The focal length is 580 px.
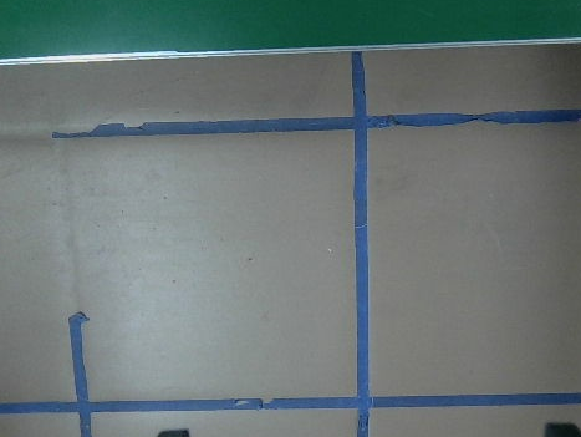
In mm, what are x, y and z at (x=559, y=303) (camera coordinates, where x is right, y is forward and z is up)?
(228, 476, -72)

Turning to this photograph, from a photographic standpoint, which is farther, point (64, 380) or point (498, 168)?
point (64, 380)

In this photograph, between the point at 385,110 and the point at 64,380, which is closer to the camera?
the point at 385,110

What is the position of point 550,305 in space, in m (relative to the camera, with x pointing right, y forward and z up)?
(0.221, 0.477, -0.074)

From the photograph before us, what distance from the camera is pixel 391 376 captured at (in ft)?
1.628

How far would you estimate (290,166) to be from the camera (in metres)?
0.476

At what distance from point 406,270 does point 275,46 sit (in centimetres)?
21.4

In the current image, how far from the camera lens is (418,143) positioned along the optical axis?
1.527 ft

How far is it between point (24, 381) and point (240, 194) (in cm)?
25.8

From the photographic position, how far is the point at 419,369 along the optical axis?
0.493 m

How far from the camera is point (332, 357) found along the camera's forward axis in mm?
497

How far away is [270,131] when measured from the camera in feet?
1.551

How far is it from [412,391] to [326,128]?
239 millimetres

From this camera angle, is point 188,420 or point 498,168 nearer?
point 498,168

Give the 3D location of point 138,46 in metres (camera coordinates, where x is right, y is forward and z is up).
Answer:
(-0.101, 0.392, 0.114)

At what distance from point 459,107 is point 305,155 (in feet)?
0.428

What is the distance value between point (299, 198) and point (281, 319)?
10.6 cm

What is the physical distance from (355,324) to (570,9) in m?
0.289

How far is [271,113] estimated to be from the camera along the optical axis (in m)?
0.470

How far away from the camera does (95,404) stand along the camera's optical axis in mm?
520

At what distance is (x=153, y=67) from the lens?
472 millimetres
